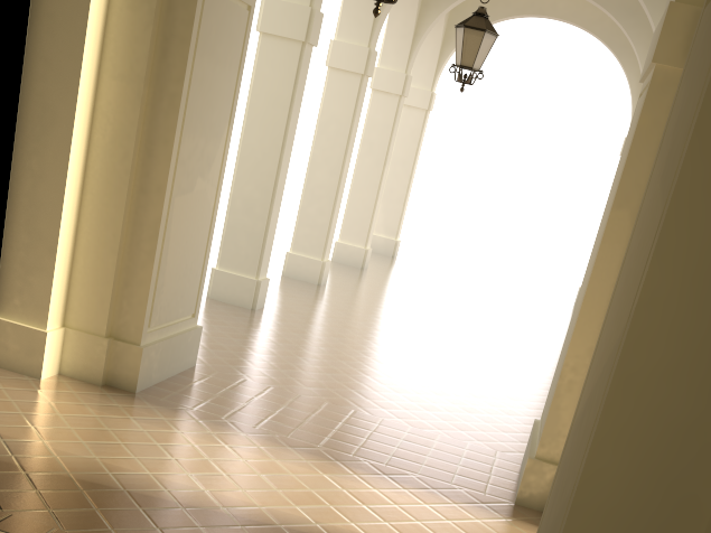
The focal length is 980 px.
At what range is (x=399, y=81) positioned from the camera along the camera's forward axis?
68.9ft

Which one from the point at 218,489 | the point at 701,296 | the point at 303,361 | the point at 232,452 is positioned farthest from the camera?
the point at 303,361

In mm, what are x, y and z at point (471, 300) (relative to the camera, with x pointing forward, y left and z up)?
(20520, -2401, -712)

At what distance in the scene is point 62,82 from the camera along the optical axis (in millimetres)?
8294

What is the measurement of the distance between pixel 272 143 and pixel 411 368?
143 inches

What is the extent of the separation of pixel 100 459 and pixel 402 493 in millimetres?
2401

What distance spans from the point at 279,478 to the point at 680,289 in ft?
15.0

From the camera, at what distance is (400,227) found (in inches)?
993

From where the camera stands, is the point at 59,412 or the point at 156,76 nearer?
the point at 59,412

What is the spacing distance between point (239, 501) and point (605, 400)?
384cm

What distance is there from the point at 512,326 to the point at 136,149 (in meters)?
11.0

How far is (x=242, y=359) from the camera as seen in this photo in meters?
10.9

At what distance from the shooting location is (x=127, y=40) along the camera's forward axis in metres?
8.47

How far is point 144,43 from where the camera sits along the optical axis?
8.44 m

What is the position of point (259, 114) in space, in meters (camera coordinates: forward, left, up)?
(13.77, 1.29, 1.98)

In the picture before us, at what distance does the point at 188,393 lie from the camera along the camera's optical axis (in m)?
9.14

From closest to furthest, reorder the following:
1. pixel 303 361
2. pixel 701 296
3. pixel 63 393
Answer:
pixel 701 296
pixel 63 393
pixel 303 361

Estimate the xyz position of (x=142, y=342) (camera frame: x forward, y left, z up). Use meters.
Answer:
(8.80, 1.90, -0.67)

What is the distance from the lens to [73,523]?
5.80m

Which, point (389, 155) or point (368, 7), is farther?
point (389, 155)

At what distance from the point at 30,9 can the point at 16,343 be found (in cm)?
268

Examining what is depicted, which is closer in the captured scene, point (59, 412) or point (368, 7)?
point (59, 412)

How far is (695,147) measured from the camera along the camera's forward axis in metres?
3.43
